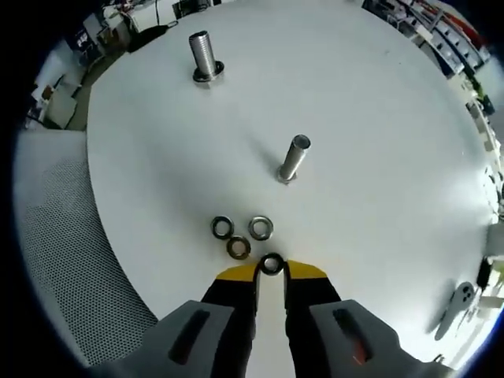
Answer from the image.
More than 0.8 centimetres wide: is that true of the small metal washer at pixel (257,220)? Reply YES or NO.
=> YES.
